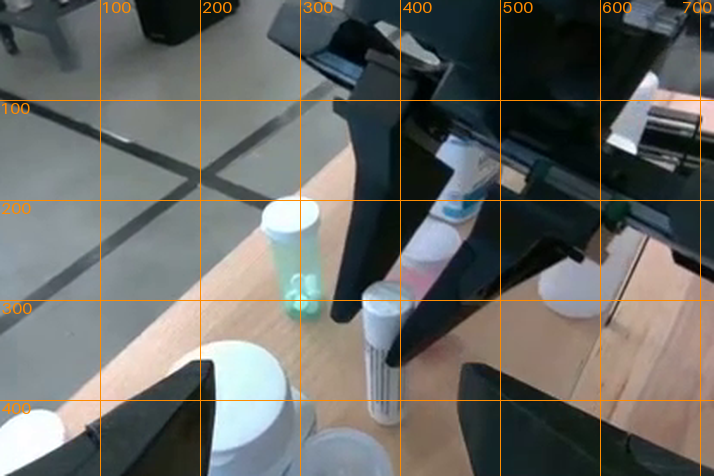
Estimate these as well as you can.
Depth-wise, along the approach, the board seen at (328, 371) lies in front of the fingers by 0.14 m.
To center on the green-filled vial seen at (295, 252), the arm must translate left.
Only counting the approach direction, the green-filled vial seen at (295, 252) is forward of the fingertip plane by 0.16 m.
